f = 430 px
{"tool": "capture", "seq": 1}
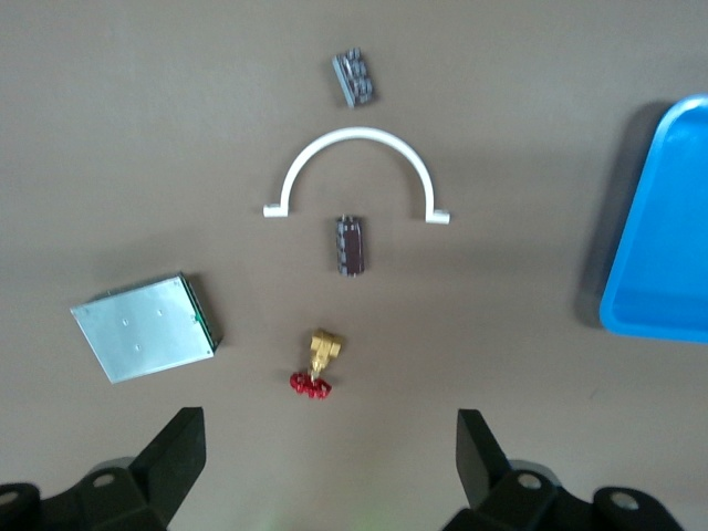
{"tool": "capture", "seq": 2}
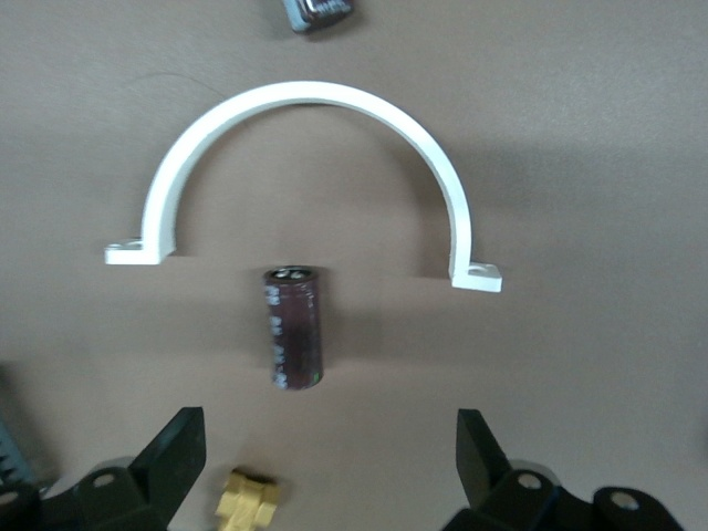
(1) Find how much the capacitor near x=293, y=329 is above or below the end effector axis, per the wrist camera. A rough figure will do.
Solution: Up by 28 mm
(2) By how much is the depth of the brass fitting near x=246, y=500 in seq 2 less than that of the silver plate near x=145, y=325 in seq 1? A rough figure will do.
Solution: 211 mm
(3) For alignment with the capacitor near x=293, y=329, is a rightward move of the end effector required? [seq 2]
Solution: No
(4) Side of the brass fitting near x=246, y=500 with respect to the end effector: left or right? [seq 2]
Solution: Left
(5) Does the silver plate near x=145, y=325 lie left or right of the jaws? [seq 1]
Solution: Left
